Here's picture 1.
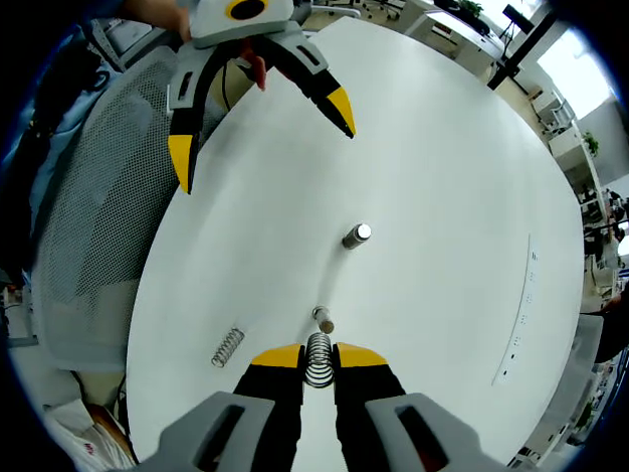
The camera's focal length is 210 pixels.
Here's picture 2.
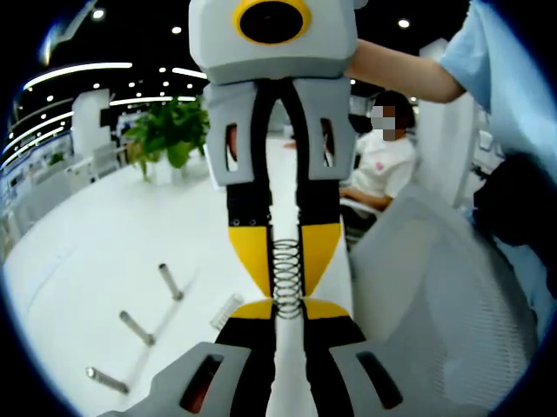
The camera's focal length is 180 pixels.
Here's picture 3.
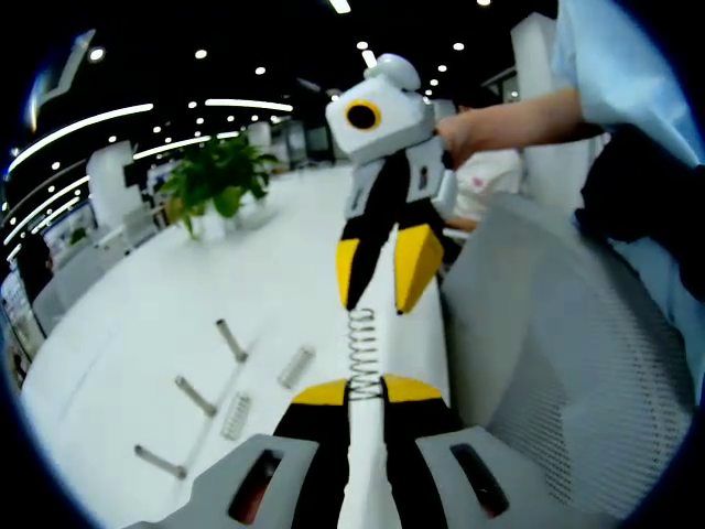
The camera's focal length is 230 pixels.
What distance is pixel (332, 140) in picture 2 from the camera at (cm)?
Around 8.8 cm
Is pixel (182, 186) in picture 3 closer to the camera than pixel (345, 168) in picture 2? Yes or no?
No
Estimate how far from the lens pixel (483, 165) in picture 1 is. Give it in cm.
Around 26.9 cm
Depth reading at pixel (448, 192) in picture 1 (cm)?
Around 25.0 cm
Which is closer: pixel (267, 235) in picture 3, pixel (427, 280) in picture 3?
Pixel (427, 280) in picture 3
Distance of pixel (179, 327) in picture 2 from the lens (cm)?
Around 15.8 cm
